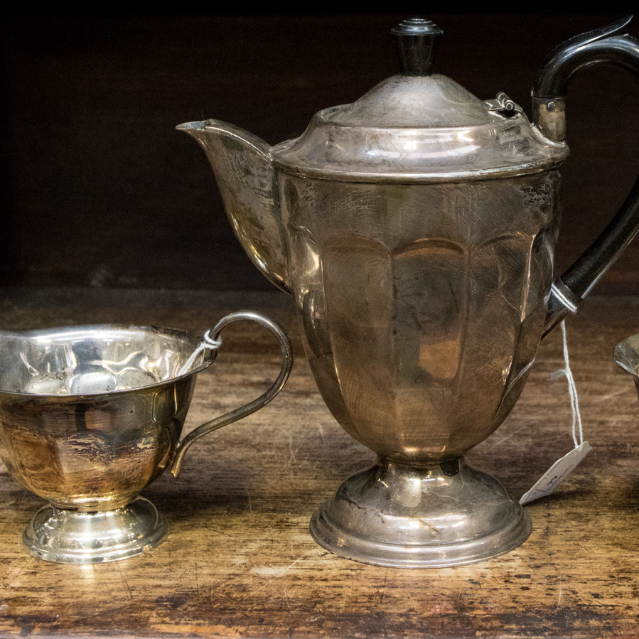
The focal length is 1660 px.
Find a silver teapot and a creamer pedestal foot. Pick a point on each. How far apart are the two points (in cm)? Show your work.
Silver teapot: at (428, 277), depth ≈ 62.2 cm
Creamer pedestal foot: at (94, 534), depth ≈ 65.8 cm
Difference across the image ≈ 16.6 cm
Depth difference = 65.8 - 62.2 = 3.6 cm
Distance = sqrt(difference across the image^2 + depth difference^2) = sqrt(16.6^2 + 3.6^2) = 17.0 cm
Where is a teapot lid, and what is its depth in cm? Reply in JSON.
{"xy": [419, 129], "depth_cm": 61.7}
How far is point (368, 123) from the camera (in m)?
0.63
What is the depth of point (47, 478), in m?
0.64
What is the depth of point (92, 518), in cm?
66.2
